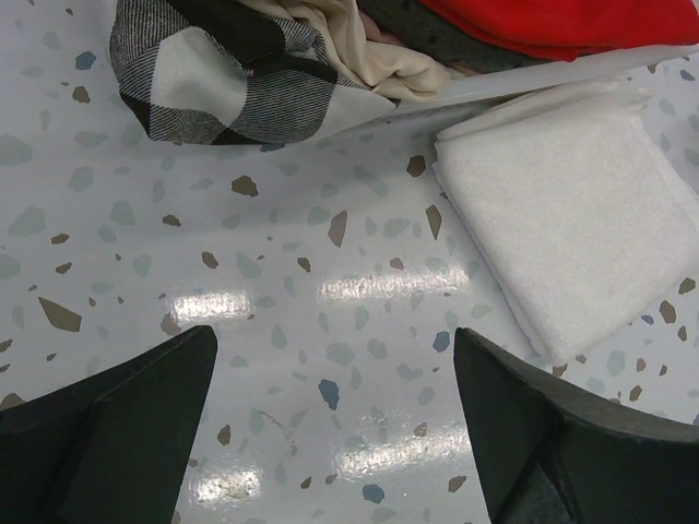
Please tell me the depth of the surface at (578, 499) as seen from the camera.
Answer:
Somewhere near 67 millimeters.
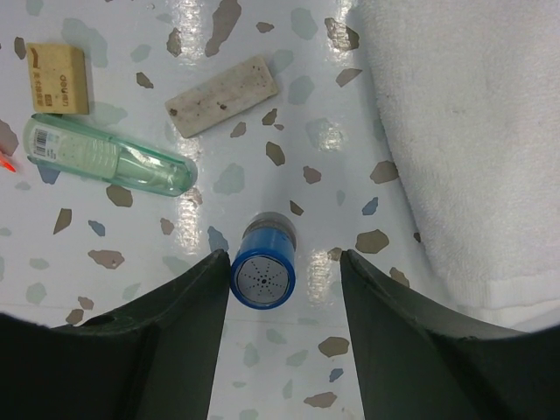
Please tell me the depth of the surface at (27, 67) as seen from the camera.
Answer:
Somewhere near 177 millimeters.
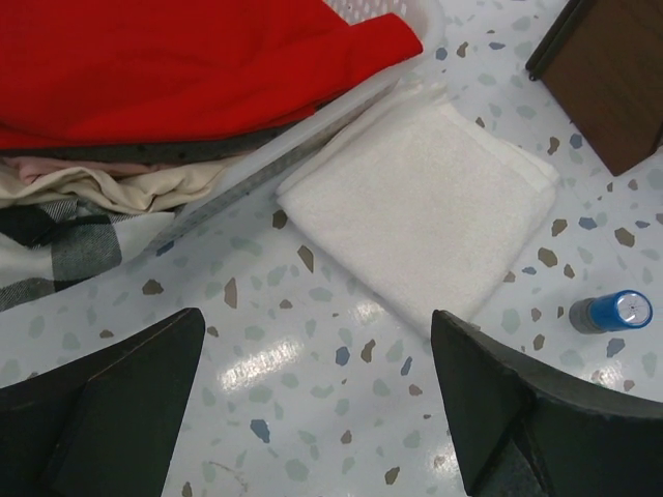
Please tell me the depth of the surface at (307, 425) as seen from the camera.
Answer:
Somewhere near 327 millimeters.
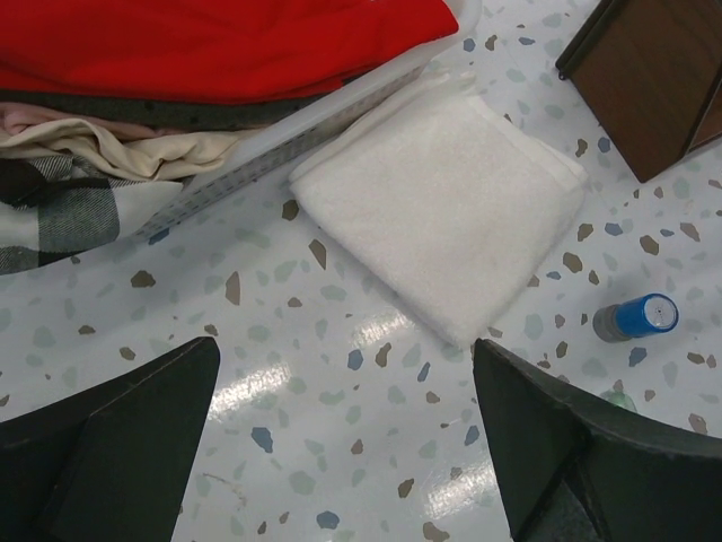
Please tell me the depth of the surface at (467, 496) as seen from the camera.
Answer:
Somewhere near 318 millimeters.
